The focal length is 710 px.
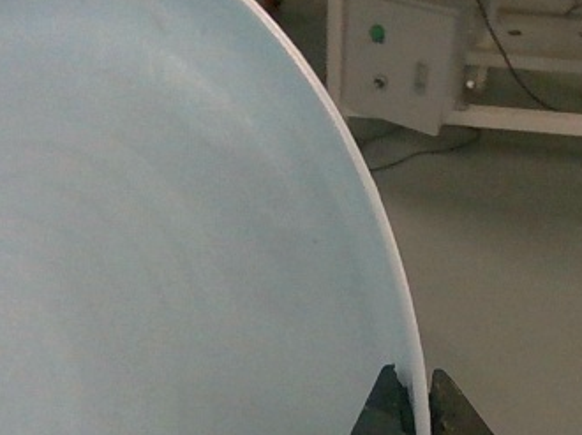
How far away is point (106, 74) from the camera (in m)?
0.134

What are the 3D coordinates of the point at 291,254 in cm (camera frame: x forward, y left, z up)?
(11.0, 0.0, -0.6)

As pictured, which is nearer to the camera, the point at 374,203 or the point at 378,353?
the point at 374,203

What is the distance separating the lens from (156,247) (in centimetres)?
12.8

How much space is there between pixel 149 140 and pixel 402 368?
6.5 cm

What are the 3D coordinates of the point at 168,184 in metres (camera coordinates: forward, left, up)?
(0.127, 0.022, 0.006)

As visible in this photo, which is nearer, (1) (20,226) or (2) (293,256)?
(2) (293,256)

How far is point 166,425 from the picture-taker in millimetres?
125

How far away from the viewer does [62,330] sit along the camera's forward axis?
13.5cm

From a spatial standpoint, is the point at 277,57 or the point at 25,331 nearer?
the point at 277,57

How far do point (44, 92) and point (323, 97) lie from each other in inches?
2.71

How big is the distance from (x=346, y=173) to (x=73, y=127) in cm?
6.5

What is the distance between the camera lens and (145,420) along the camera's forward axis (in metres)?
0.126

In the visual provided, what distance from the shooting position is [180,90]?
126mm

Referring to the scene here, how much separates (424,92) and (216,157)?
1.536 metres

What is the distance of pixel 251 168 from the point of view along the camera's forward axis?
0.369ft

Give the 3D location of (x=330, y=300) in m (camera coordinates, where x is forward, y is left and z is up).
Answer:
(0.103, -0.006, -0.012)

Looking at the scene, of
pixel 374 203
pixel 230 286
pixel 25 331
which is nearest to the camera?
pixel 374 203

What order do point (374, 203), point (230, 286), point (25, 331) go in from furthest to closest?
point (25, 331)
point (230, 286)
point (374, 203)

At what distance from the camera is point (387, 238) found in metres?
0.092

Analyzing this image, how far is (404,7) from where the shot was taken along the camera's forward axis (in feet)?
4.932

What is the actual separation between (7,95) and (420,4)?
4.749 feet

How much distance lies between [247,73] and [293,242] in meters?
0.027
